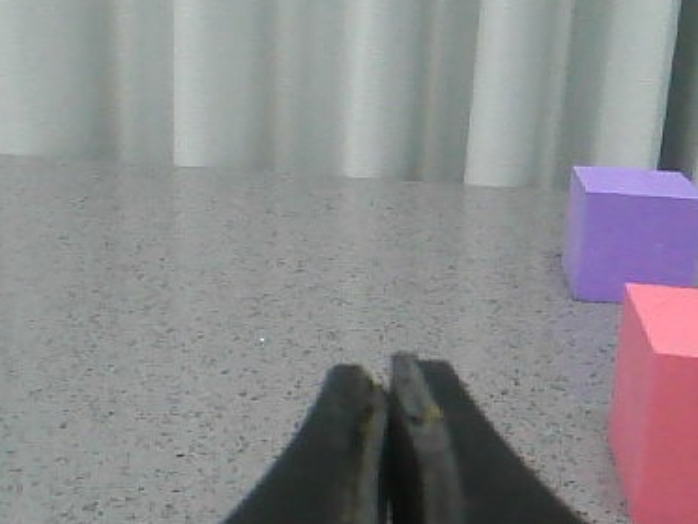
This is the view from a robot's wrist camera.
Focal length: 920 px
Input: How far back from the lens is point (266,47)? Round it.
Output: about 0.72 metres
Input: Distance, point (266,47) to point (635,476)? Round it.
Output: about 0.51 metres
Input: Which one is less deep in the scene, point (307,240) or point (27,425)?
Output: point (27,425)
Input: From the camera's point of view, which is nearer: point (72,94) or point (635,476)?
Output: point (635,476)
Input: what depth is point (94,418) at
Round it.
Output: about 0.35 metres
